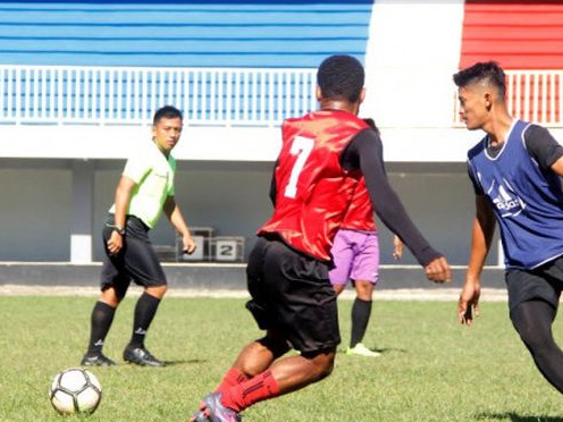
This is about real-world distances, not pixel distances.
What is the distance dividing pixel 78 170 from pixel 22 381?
86.0 ft

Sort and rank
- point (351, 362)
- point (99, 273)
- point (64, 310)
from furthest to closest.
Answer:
point (99, 273), point (64, 310), point (351, 362)

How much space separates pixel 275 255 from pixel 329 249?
0.94 ft

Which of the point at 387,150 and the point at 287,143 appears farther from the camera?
the point at 387,150

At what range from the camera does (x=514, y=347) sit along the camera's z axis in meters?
24.7

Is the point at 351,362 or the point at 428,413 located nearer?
the point at 428,413

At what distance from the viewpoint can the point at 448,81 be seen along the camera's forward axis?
42.5 metres

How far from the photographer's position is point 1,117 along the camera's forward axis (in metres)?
42.9

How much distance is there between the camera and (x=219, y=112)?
43.2 metres

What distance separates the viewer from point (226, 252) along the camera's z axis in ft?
151

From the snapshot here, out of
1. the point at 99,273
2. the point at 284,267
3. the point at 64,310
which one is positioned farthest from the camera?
the point at 99,273

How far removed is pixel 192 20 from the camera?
2001 inches

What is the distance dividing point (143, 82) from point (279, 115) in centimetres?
226

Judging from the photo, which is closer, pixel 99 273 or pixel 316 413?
pixel 316 413

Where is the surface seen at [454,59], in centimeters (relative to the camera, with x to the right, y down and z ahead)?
(312, -273, 4834)

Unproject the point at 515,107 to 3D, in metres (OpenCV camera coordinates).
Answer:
(3.70, -1.64, 42.48)

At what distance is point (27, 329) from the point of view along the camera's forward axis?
27.7m

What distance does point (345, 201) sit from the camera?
42.2ft

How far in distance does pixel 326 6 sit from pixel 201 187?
594 cm

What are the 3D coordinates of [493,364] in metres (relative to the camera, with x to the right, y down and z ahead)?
(1.70, 1.24, 21.58)

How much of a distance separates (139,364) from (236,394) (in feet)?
26.8

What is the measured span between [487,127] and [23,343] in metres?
11.1

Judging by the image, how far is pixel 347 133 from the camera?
1272cm
